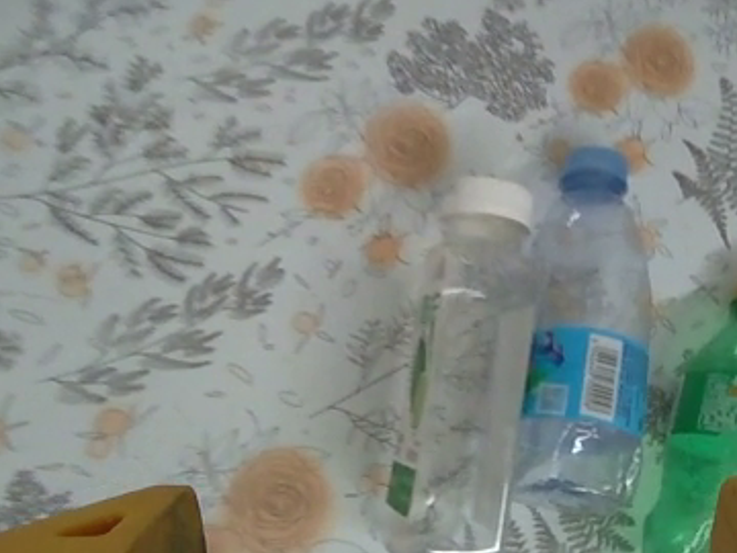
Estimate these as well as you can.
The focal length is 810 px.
1. If this photo were printed on thin paper and viewed from the back against a light, which side would the blue cap @ [594, 168] be on, right or left?
A. left
B. right
A.
2. With pixel x increasing to the right, is the image centre's x minus the blue-capped bottle @ [584, 400]'s x-coordinate negative or positive?
A. negative
B. positive
A.
3. In photo terms, if a rope tied to the blue cap @ [594, 168] is pulled leftwards, does the blue cap @ [594, 168] move away from the centre or toward the centre?
A. toward the centre
B. away from the centre
A.
